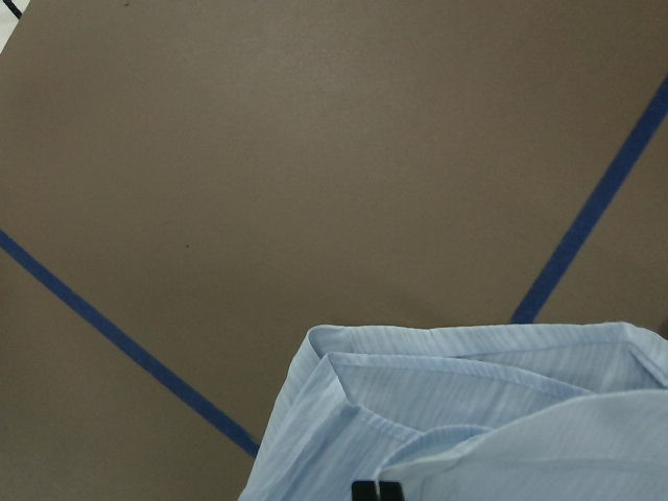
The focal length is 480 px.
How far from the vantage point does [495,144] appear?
0.261 m

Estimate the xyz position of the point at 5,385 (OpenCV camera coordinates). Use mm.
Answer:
(-224, 93, 327)

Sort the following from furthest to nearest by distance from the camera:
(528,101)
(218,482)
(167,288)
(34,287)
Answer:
(34,287) > (167,288) > (218,482) > (528,101)

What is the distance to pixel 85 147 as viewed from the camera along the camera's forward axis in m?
0.329

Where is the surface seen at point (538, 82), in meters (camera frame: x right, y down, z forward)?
(0.109, -0.089, 0.259)

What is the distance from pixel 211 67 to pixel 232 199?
8.9 cm

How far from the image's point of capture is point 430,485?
218 millimetres

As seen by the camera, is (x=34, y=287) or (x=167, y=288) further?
(x=34, y=287)

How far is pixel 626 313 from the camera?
234 millimetres

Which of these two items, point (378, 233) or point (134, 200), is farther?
point (134, 200)

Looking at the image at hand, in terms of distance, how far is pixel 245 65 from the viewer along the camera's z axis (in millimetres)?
305

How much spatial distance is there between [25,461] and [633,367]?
1.205 feet

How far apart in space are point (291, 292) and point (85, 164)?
173 millimetres

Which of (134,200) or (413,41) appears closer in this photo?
(413,41)

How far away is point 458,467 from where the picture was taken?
219 mm

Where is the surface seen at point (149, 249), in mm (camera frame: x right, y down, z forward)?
(-119, 1, 309)

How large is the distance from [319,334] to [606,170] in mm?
174

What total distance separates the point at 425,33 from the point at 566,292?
0.534 ft

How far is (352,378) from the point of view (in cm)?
26.6

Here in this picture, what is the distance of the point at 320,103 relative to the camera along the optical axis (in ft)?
0.947

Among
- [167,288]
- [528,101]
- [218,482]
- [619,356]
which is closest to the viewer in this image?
[619,356]

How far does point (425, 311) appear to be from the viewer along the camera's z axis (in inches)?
10.24
